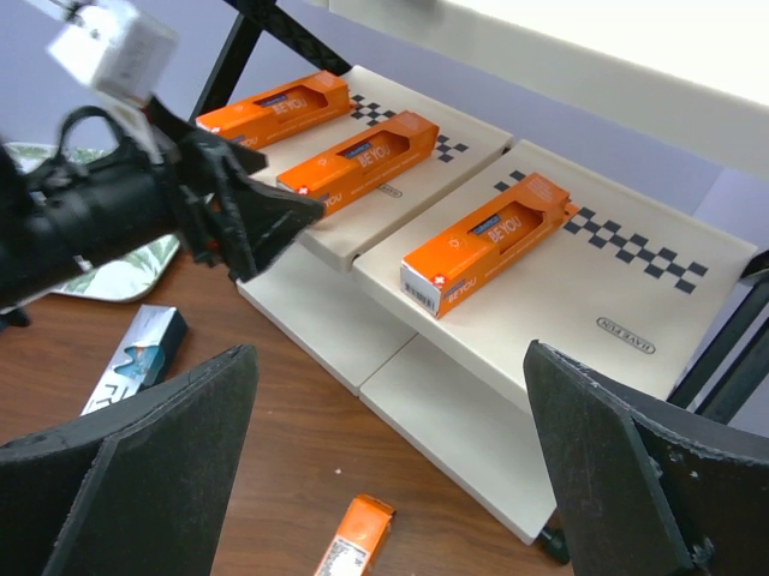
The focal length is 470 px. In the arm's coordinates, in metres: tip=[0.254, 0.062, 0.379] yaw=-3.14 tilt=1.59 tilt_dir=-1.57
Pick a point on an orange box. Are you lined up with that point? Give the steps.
Orange box: pixel (449, 267)
Spot straight below the gripper: (392, 496)
Error right in the image ≈ 0.039 m
Error up in the image ≈ 0.138 m
Image right, in the arm's axes = (cos(yaw), sin(yaw)) = (cos(-3.14), sin(-3.14)) = (-1.000, -0.002)
Image up, in the arm's axes = (-sin(yaw), cos(yaw)) = (0.002, -1.000)
Move = error right * image right + error up * image up = 0.039 * (-1.000, -0.002) + 0.138 * (0.002, -1.000) = (-0.039, -0.138) m
New position = tip + move = (0.254, 0.062) + (-0.039, -0.138) = (0.215, -0.076) m
Length of the move = sqrt((-0.039)^2 + (-0.138)^2) = 0.143 m
Lined up (within 0.02 m)? 0.143 >= 0.02, so no
